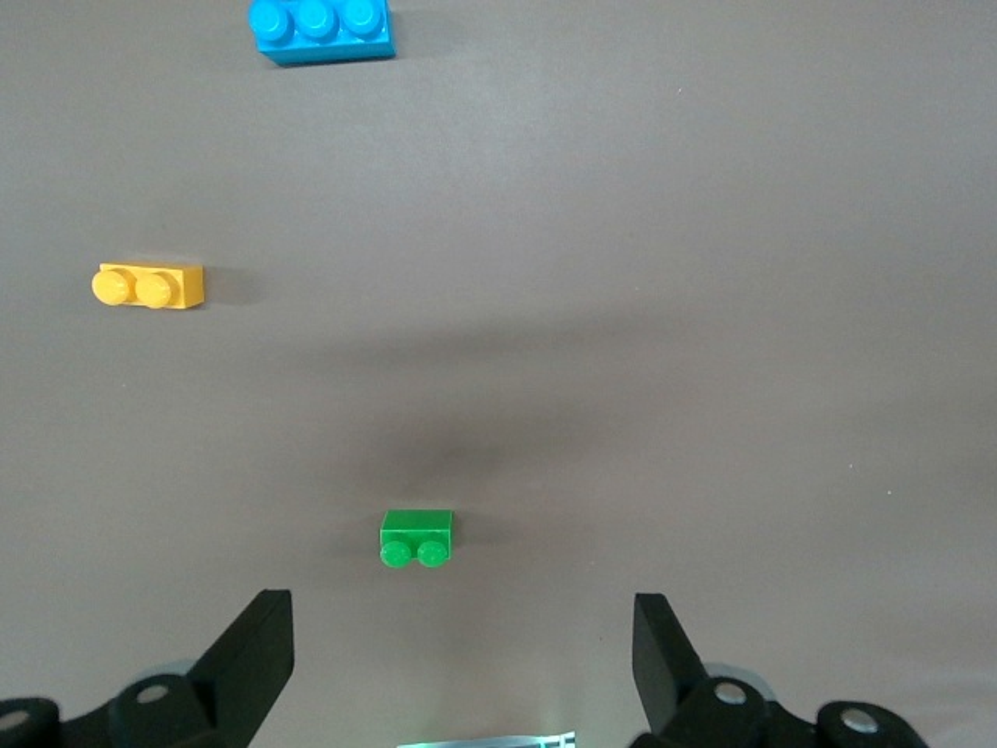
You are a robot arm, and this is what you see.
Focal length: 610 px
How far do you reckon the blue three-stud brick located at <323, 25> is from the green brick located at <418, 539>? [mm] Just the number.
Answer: 414
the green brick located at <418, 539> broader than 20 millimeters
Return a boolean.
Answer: true
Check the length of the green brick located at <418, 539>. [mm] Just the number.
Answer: 66
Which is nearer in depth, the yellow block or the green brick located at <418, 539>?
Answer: yellow block
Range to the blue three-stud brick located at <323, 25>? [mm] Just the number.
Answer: 413
